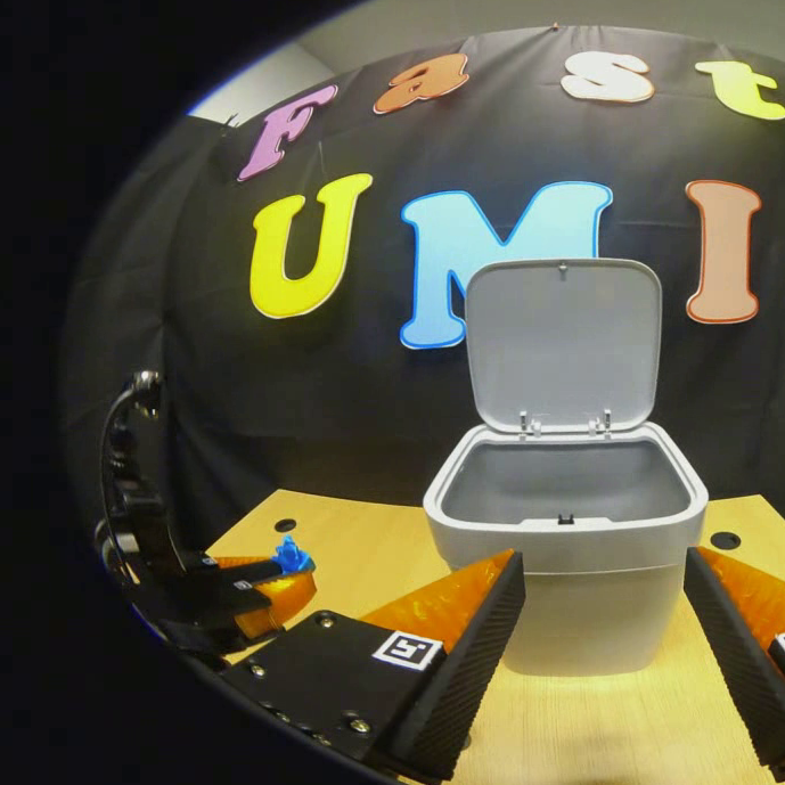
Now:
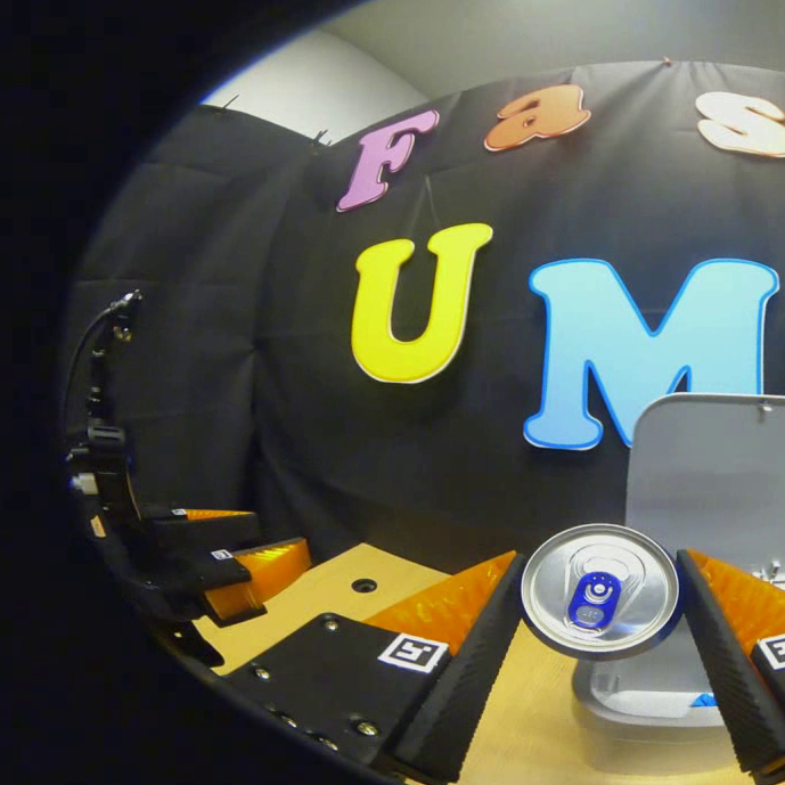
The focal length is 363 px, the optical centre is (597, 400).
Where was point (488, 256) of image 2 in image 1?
[367, 199]
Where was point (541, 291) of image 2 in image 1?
[412, 220]
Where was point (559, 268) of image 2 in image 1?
[427, 200]
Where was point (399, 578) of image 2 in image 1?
[315, 513]
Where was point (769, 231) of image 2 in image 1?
[610, 159]
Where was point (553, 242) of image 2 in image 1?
[423, 181]
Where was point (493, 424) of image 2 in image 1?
[374, 337]
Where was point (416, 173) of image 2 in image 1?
[310, 139]
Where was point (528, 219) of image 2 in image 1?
[403, 166]
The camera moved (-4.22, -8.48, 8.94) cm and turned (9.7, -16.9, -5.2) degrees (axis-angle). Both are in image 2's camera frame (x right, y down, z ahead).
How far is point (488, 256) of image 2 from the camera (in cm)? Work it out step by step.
Same point in image 1: (367, 199)
Lens distortion: too large to triangulate
Estimated depth: about 50.4 cm
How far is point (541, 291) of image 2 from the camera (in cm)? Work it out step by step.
Same point in image 1: (412, 220)
Lens distortion: too large to triangulate
Estimated depth: about 48.6 cm
